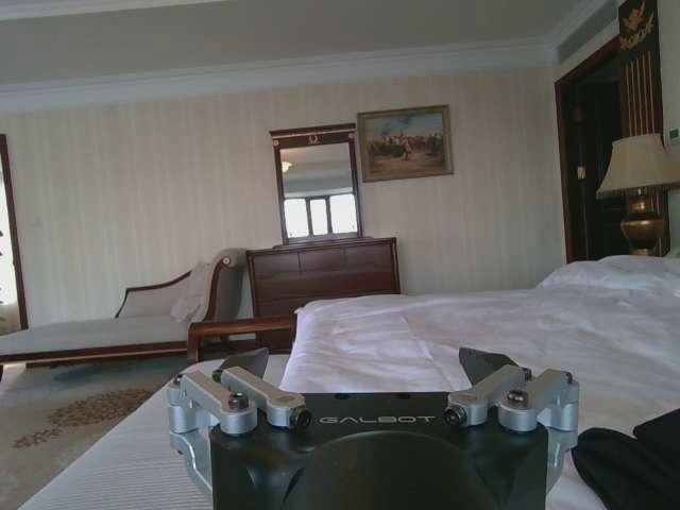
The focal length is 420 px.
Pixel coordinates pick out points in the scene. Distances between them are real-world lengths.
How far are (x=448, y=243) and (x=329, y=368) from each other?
9.886 ft

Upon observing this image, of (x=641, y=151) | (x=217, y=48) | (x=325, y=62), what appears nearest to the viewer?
(x=641, y=151)

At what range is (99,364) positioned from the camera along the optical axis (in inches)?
137.67

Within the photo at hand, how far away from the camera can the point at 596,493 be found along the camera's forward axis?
1.236ft

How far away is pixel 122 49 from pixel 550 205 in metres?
3.69

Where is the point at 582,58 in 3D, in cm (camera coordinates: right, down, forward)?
(185.5, -156.4, 321.1)

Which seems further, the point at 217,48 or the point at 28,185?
the point at 28,185

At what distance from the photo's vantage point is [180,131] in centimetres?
362.5

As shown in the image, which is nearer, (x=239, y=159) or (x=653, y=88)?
(x=653, y=88)

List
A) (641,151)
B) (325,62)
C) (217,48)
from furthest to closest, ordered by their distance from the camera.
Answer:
(325,62), (217,48), (641,151)

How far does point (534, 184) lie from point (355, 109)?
1.70 metres

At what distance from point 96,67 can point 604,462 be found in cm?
406.7

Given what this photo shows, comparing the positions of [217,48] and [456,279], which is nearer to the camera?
[217,48]

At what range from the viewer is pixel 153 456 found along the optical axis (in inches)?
34.90

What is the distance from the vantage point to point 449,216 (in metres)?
3.67

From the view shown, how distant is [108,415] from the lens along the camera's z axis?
234.4 cm

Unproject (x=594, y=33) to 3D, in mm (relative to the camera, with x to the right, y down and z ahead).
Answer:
(1840, -1666, 3038)

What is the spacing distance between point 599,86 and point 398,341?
3536 mm

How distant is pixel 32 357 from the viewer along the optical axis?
2.95 meters

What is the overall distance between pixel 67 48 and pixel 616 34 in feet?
12.67

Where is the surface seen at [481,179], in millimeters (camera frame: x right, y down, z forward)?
(1219, -720, 3662)

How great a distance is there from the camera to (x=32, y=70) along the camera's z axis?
3285 mm

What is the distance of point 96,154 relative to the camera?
362.2 centimetres
